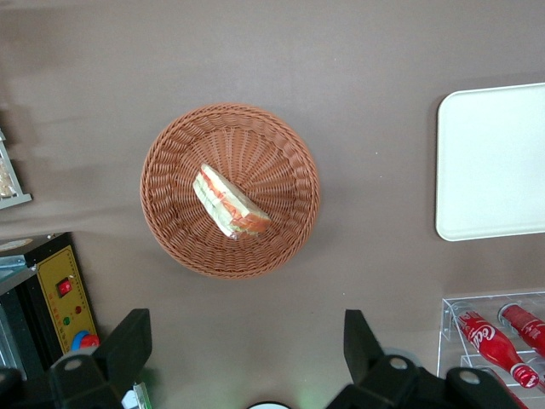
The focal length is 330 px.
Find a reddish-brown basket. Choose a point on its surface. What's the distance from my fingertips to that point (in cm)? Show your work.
Where the fingertips would meet: pixel (250, 314), depth ≈ 16.3 cm
Reddish-brown basket: pixel (241, 140), depth ≈ 56.0 cm
Forward = object depth - fingertip depth = 56.0 - 16.3 = 39.7 cm
Right of the fingertips ≈ -4.5 cm
Down from the fingertips ≈ -16.9 cm
Straight-line distance = sqrt(forward^2 + right^2 + down^2) = sqrt(39.7^2 + (-4.5)^2 + (-16.9)^2) = 43.4 cm
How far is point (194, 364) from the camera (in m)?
0.682
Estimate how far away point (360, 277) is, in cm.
63.8
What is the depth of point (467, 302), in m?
0.650
